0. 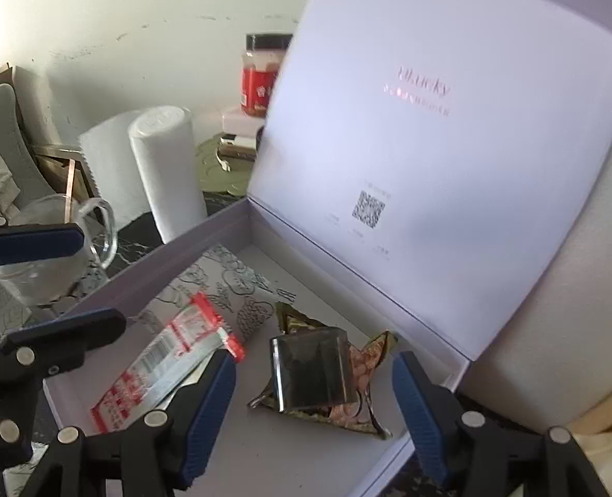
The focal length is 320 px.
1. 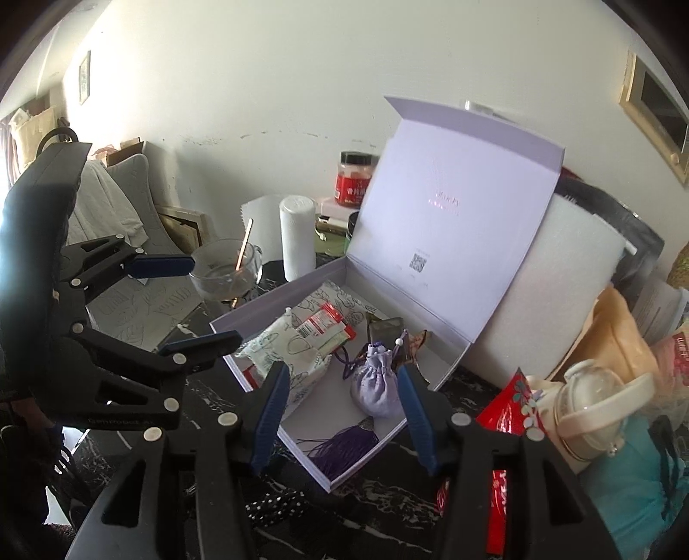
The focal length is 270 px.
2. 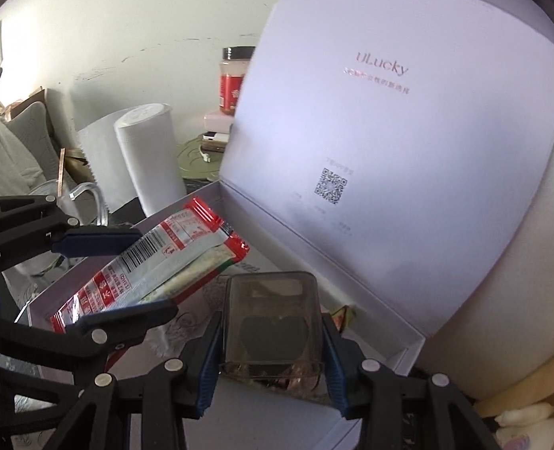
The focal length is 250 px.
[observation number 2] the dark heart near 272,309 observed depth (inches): 3.8
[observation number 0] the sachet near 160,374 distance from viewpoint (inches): 7.1
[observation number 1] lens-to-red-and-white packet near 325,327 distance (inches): 12.0
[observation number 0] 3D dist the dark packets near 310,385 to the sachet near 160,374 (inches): 3.9
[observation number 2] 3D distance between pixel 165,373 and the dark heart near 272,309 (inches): 2.0
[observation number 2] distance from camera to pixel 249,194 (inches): 8.2
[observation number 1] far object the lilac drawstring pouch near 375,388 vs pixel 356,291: pixel 356,291
